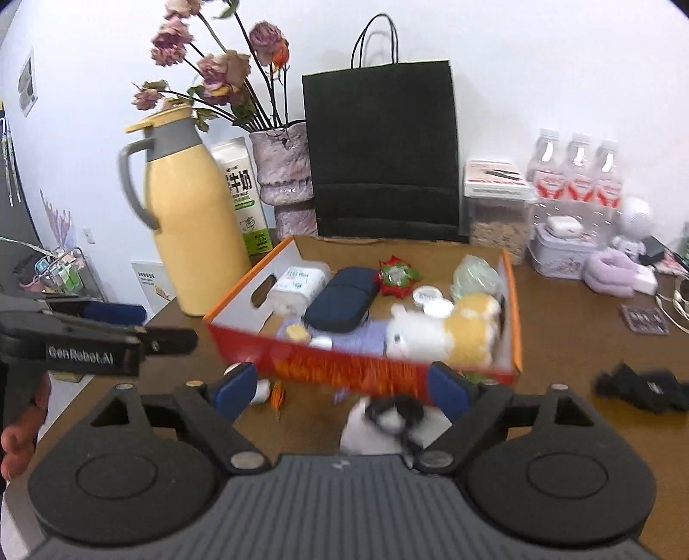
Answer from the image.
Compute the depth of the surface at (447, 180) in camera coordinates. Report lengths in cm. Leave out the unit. 45.2
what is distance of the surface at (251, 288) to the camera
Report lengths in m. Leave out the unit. 0.415
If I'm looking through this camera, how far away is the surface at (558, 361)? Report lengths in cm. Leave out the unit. 30.6
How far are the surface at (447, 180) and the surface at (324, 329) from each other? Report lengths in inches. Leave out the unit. 11.3
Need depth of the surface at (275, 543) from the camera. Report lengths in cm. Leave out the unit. 3.5
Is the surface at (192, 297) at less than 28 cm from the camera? no
